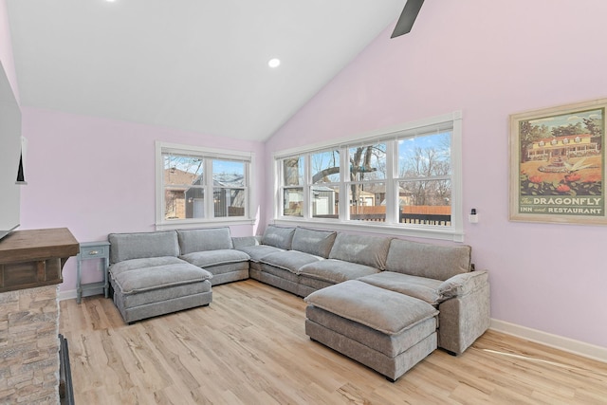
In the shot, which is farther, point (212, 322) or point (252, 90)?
point (252, 90)

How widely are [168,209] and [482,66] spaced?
472cm

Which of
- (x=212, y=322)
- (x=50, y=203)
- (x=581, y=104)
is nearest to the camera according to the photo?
(x=581, y=104)

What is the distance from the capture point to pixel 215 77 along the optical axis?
4.11 m

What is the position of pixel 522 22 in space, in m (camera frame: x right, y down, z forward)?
(2.04, -1.68, 2.81)

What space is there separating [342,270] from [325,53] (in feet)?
9.54

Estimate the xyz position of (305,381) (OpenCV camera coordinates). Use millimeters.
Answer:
(17, 1312, 2207)

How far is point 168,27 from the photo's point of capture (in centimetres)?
324

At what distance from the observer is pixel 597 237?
8.11 ft

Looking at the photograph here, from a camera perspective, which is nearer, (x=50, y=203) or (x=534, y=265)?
(x=534, y=265)

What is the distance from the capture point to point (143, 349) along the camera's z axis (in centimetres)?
269

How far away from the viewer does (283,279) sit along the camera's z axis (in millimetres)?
4273

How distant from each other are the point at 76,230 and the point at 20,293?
11.6 ft

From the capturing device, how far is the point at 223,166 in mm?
5594

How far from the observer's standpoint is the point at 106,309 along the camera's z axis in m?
3.64

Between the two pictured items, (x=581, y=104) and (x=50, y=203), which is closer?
(x=581, y=104)

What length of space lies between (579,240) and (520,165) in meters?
0.79

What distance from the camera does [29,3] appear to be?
8.90ft

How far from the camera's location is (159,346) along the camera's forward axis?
8.98 feet

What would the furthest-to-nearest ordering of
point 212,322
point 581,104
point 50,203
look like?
point 50,203, point 212,322, point 581,104

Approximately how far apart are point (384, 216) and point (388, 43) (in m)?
2.27

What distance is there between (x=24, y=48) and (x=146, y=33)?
3.94 ft

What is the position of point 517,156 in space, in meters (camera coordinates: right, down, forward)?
(2.03, -0.44, 2.86)
